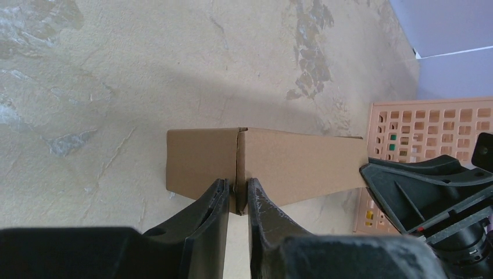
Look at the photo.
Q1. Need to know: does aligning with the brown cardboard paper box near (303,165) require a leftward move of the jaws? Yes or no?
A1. No.

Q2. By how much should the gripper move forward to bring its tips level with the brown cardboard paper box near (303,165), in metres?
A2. ~0.031 metres.

